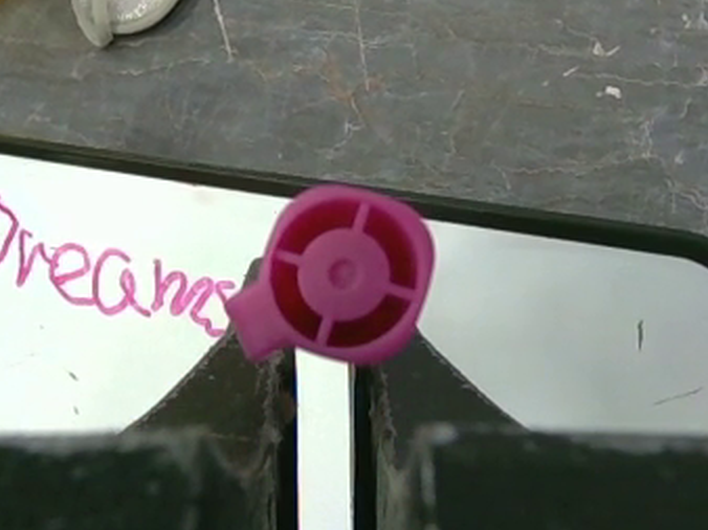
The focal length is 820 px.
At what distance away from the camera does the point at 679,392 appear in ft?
0.658

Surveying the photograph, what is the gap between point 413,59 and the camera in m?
0.420

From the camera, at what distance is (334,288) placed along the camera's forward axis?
8.4 cm

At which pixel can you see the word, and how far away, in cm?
(95, 267), 26.7 cm

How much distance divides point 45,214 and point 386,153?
0.603 feet

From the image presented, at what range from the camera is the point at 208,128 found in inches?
17.56

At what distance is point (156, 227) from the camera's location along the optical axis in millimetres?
251

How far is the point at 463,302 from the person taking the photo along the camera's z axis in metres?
0.216

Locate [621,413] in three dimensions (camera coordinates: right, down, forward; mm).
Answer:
(66, 36, 208)

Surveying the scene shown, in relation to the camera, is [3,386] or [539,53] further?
[539,53]

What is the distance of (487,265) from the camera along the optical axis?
0.210m

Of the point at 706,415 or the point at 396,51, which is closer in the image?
the point at 706,415

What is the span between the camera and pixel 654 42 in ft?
1.245

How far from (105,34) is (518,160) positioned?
0.864 feet

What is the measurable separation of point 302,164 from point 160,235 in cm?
17.5

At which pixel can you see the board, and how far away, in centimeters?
(564, 306), 20.5 centimeters

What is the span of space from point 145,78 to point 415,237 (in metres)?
0.427

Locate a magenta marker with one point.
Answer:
[344,273]

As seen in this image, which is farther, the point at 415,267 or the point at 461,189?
the point at 461,189

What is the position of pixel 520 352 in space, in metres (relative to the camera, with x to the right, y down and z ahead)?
(0.043, 0.022, 0.214)
